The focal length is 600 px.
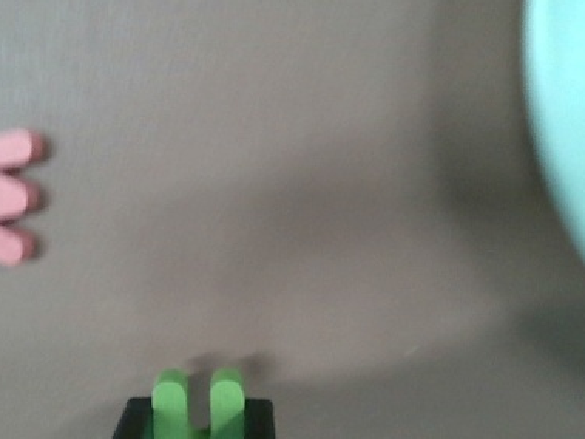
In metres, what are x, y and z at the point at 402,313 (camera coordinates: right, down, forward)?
(0.030, 0.026, 0.169)

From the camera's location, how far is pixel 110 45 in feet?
0.509

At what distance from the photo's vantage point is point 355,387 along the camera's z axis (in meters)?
0.172

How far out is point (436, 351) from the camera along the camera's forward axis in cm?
17.2

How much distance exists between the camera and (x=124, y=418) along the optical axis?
5.63 inches

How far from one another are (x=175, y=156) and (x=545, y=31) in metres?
0.094

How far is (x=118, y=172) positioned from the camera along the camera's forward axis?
16.0 cm

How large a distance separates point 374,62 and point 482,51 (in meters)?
0.028

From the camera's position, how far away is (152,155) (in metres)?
0.160

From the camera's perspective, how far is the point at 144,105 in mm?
158

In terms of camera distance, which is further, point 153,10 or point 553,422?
point 553,422

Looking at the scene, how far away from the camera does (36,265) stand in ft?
0.532

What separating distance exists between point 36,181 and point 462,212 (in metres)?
0.117

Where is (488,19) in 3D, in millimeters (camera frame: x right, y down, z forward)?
(50, -52, 159)

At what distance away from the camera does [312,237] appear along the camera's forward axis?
16.5cm

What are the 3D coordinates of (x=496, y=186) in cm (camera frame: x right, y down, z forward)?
(5.4, -0.9, 16.5)

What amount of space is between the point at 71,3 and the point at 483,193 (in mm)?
121

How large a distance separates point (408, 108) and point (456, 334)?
64 mm

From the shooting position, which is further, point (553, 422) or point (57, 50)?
point (553, 422)

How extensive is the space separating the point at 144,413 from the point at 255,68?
93 millimetres
